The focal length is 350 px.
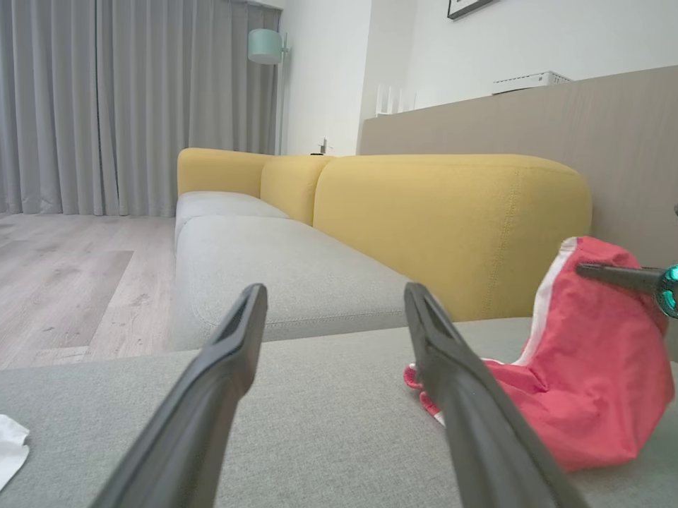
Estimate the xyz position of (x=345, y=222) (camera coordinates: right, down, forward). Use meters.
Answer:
(0.024, -0.126, 1.395)

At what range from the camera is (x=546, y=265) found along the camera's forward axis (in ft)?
2.509

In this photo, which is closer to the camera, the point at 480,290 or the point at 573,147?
the point at 480,290

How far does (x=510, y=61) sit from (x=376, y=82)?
75.0cm

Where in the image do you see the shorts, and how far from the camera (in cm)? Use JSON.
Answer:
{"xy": [596, 381], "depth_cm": 31.7}

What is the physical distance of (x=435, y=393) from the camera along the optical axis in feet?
0.265

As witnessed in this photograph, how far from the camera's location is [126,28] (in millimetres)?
2962

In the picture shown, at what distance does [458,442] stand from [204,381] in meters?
0.052

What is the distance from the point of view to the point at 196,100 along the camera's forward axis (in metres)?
3.318

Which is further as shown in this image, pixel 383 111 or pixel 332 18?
pixel 332 18

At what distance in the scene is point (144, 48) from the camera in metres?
3.047

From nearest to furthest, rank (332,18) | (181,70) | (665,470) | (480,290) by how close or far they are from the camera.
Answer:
1. (665,470)
2. (480,290)
3. (332,18)
4. (181,70)

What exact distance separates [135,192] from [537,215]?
3.506 metres

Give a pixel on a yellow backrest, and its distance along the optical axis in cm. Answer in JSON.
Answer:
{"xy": [447, 218], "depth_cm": 85.9}

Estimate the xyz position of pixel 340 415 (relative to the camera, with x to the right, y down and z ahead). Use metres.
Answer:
(0.001, 0.146, 0.305)

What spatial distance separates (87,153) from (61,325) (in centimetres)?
253.3

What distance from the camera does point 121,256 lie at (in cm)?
200.0

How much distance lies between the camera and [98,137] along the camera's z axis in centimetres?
305.7

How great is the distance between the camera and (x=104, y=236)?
2.415m
